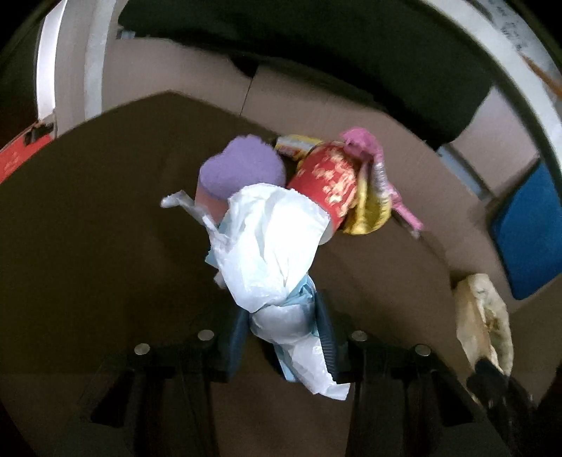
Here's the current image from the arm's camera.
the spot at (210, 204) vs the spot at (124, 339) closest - The spot at (124, 339).
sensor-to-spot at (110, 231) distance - 0.120 m.
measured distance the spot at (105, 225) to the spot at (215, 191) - 0.091 m.
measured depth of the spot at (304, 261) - 0.110 m.
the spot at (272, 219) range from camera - 0.104 m.
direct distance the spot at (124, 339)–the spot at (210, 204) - 0.107 m.
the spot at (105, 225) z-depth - 0.121 m.
